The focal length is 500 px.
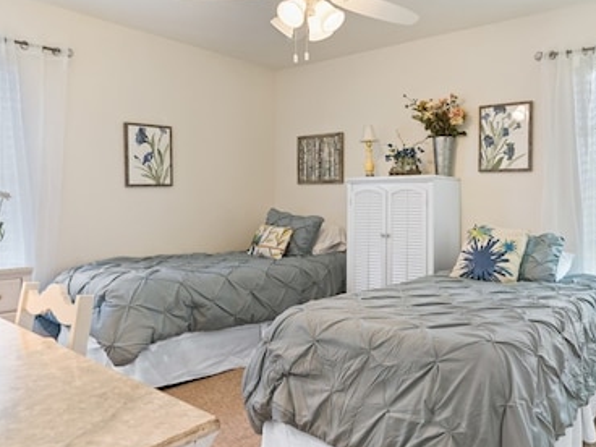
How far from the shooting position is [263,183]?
530 cm

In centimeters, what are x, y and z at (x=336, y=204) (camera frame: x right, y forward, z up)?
(39, 485, 18)

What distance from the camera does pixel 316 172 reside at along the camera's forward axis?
4981 millimetres

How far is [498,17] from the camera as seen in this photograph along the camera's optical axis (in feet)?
11.6

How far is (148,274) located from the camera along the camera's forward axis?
335 centimetres

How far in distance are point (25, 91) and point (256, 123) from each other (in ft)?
6.92

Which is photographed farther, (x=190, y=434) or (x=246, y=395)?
(x=246, y=395)

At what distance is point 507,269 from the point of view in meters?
2.98

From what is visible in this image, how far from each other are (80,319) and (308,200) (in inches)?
147

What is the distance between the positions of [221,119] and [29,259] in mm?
2050

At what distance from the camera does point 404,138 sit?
429 cm

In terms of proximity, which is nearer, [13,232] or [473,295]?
[473,295]

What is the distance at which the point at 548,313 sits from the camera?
2.16 metres

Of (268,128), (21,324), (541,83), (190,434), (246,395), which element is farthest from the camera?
(268,128)

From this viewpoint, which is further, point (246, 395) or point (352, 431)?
point (246, 395)

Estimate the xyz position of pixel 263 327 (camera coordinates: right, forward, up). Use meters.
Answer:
(-0.23, 3.78, -0.76)

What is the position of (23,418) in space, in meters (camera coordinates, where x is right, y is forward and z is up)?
(-0.44, 0.90, -0.32)

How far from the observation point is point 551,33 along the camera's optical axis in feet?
11.1

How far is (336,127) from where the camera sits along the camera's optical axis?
481cm

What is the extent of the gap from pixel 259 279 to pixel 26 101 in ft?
6.54

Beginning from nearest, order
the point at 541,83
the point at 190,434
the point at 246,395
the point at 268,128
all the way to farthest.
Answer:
the point at 190,434 → the point at 246,395 → the point at 541,83 → the point at 268,128

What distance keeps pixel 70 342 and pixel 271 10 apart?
292 cm

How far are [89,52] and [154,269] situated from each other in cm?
178
